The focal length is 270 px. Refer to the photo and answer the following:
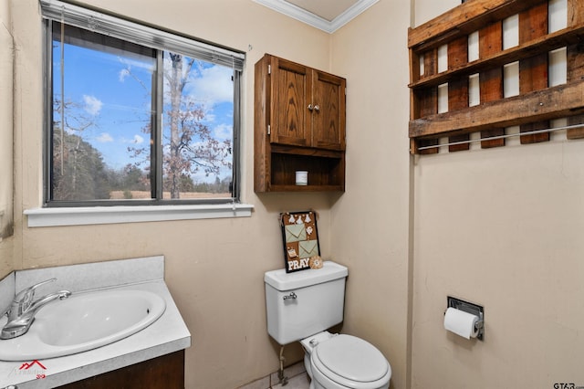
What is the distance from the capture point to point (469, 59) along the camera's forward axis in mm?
1316

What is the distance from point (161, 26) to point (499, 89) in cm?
167

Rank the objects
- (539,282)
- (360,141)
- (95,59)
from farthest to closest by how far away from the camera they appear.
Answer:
(360,141) → (95,59) → (539,282)

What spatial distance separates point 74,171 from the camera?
4.30ft

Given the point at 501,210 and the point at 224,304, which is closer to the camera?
the point at 501,210

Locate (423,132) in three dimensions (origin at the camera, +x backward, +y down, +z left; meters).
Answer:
(-1.42, -0.32, -0.69)

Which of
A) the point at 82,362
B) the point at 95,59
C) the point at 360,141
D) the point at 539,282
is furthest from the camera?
the point at 360,141

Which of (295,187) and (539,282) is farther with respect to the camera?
(295,187)

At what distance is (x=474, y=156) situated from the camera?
1.29 m

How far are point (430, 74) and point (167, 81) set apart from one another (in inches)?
56.9

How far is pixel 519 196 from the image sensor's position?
1.15 meters

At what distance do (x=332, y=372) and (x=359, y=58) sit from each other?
6.03 ft

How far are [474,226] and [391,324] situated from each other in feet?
2.41

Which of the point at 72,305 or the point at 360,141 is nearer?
the point at 72,305

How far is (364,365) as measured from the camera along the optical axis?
1340 mm

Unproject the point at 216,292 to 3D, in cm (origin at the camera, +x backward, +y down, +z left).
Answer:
(-160, 58, 44)

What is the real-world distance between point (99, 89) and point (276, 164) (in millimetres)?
1039

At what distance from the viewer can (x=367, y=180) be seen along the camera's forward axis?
69.2 inches

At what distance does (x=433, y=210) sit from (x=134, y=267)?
157 cm

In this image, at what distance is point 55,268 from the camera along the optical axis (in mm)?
1190

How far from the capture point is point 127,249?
1.35m

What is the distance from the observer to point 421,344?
148cm

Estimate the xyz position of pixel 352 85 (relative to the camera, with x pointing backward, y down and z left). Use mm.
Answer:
(-1859, -749, -417)
